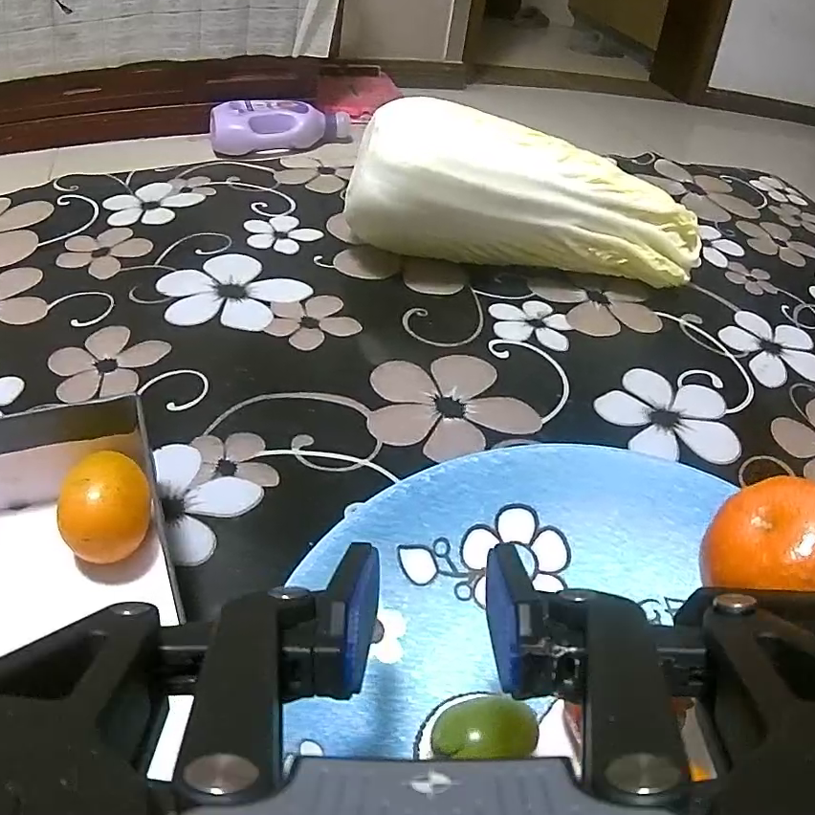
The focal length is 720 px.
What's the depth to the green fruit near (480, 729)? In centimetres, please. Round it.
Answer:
Around 17 centimetres.
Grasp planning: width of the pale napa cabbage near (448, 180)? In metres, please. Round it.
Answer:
Around 0.07 metres.
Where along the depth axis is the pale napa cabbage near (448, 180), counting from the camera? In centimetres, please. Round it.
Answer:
Around 35 centimetres.
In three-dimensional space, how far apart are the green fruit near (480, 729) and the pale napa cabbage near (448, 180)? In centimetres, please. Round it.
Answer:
Around 26 centimetres.
